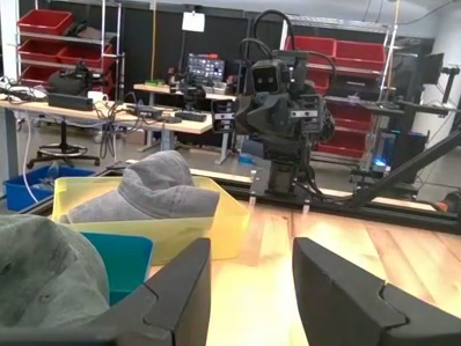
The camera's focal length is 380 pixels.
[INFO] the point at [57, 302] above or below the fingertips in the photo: below
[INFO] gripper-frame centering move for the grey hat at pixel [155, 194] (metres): 0.095 left, 0.115 down
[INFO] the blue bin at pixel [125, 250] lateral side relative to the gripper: left
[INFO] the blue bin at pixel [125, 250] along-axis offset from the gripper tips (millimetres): 263
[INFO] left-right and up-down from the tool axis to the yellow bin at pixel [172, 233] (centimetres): 7.2 left, 15.7 down
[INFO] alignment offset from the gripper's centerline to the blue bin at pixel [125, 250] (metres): 0.113 left, 0.142 down
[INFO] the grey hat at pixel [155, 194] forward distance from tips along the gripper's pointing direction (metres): 0.364
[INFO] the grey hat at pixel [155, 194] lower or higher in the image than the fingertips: higher
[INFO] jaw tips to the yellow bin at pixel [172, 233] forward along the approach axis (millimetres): 337
